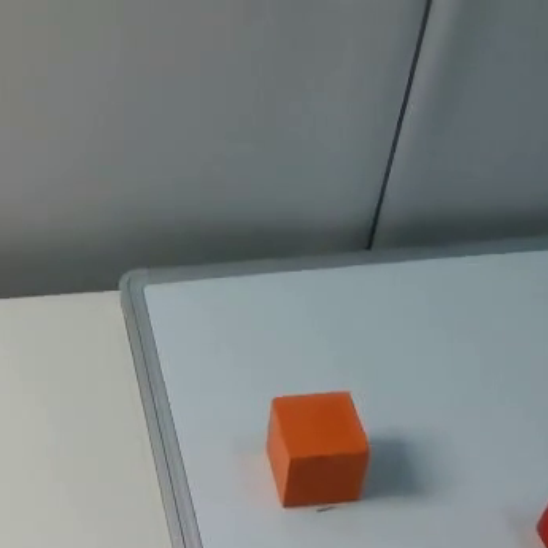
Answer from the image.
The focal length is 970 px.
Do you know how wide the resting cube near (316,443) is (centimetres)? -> 6
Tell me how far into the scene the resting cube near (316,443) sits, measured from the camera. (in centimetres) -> 58
